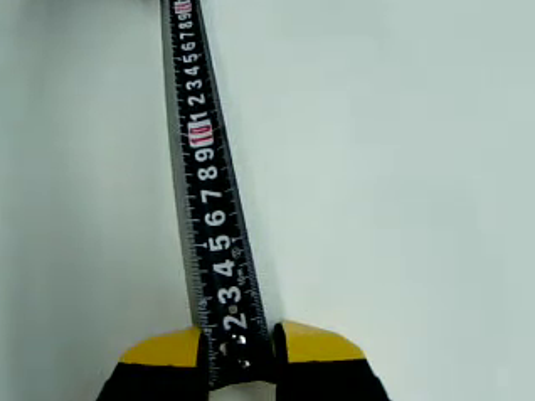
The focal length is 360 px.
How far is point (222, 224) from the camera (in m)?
0.13
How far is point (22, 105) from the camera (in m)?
0.19
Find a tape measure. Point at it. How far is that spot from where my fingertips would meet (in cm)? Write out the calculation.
Where the fingertips would meet: at (254, 323), depth ≈ 12.5 cm
Tape measure: at (222, 278), depth ≈ 12.0 cm
Ahead = object depth − fingertip depth = 12.0 − 12.5 = -0.5 cm
Right of the fingertips ≈ -1.1 cm
Down from the fingertips ≈ -2.0 cm
Distance = √(ahead² + right² + down²) = √((-0.5)² + (-1.1)² + (-2.0)²) = 2.3 cm
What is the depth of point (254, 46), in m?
0.20
